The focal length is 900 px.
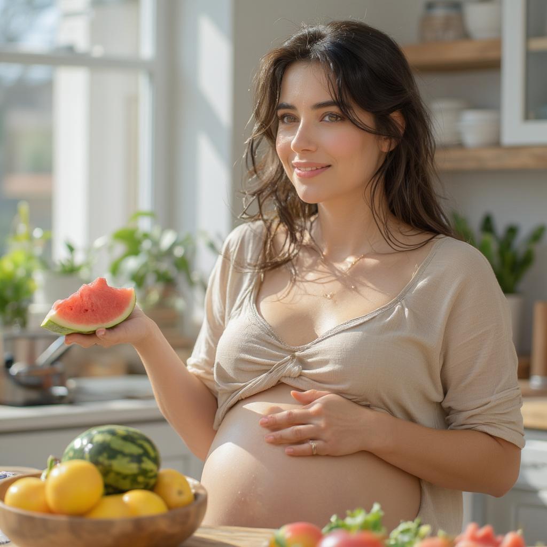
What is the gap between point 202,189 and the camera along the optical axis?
3.53 m

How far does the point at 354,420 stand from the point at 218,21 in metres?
2.21

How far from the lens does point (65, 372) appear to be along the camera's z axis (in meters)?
3.04

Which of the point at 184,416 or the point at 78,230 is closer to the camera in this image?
the point at 184,416

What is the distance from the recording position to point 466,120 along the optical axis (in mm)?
3496

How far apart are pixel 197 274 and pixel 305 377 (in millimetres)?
1891

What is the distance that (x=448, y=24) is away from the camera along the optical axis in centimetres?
360

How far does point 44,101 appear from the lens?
3514 mm

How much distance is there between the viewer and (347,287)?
71.1 inches

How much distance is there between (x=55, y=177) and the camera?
356 centimetres

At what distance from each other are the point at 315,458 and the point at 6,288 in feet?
6.28

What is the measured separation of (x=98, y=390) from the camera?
3068 mm

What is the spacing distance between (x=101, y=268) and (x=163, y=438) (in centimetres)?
102

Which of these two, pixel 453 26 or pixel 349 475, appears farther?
pixel 453 26

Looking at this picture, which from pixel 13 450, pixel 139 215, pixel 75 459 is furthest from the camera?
pixel 139 215

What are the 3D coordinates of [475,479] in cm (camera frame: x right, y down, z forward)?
(38, 39, 169)

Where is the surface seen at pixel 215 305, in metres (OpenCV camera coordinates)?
(-0.13, 0.07, 1.96)

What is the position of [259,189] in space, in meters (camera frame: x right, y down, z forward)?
(-0.03, -0.19, 2.04)

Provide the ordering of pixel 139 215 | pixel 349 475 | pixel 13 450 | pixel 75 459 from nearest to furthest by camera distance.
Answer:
pixel 75 459 < pixel 349 475 < pixel 13 450 < pixel 139 215

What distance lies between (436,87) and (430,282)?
2.35m

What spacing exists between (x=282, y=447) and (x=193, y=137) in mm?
2156

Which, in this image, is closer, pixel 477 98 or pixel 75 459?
pixel 75 459

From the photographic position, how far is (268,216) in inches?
80.3
